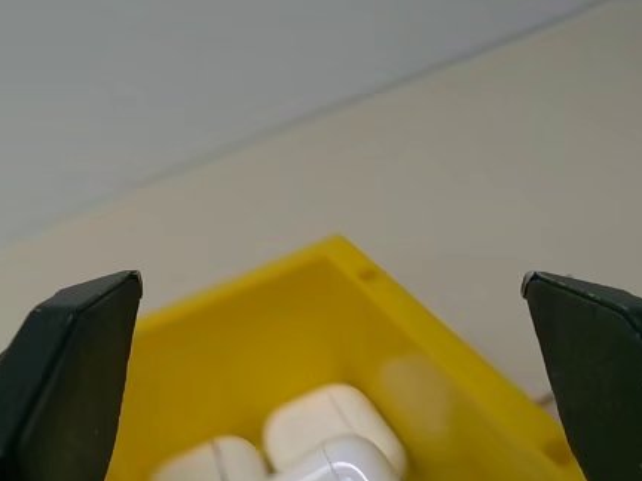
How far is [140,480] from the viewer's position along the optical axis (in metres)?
0.211

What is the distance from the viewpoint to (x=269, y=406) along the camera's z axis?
22.8cm

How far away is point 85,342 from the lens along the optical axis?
0.236 feet

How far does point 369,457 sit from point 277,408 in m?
0.046

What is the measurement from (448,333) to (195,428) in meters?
0.101

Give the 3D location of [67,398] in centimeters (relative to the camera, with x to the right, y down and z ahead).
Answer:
(-3.0, 1.8, 6.6)

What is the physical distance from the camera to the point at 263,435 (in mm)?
225

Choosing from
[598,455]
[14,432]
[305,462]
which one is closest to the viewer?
[14,432]

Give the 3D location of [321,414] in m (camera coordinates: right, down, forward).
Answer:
(0.000, 0.066, 0.219)

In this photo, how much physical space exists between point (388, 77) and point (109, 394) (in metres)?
0.519

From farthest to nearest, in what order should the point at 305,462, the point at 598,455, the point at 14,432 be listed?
the point at 305,462 > the point at 598,455 > the point at 14,432

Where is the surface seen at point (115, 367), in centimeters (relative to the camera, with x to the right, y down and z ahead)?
(-3.0, 1.9, 8.4)

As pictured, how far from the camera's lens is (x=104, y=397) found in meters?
0.079

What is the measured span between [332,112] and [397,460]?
1.302ft

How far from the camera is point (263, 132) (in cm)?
51.3

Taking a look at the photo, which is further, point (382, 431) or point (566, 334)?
point (382, 431)

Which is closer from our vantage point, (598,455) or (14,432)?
(14,432)

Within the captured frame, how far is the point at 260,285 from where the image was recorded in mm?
204

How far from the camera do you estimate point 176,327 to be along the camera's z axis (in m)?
0.195

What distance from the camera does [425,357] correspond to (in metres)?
0.182

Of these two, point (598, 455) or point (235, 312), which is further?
point (235, 312)
